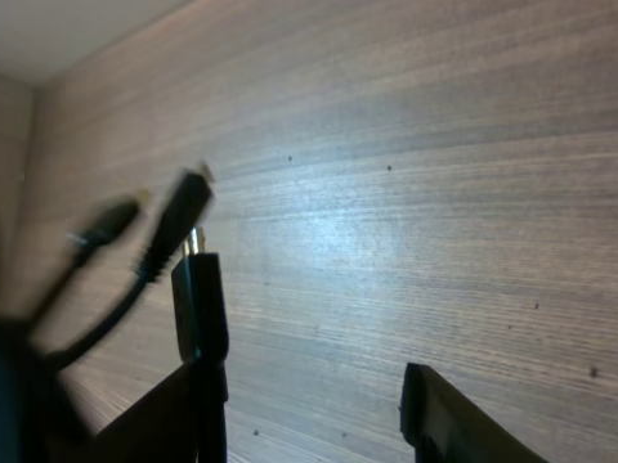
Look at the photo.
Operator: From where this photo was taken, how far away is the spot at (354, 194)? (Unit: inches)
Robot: 13.6 inches
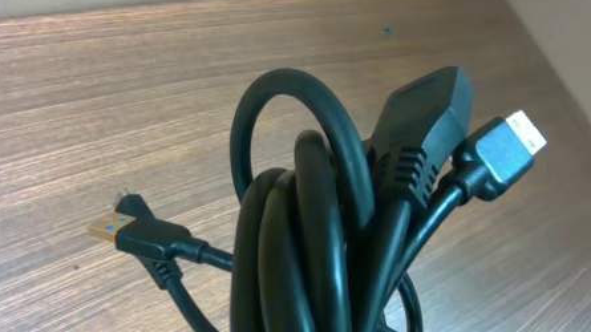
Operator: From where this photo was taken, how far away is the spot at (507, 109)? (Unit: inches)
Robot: 25.4 inches
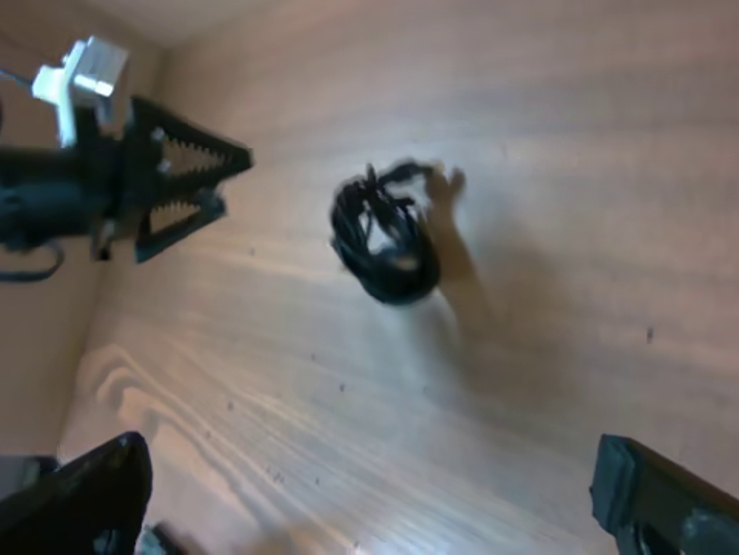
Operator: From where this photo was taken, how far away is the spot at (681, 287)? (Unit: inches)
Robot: 12.3 inches
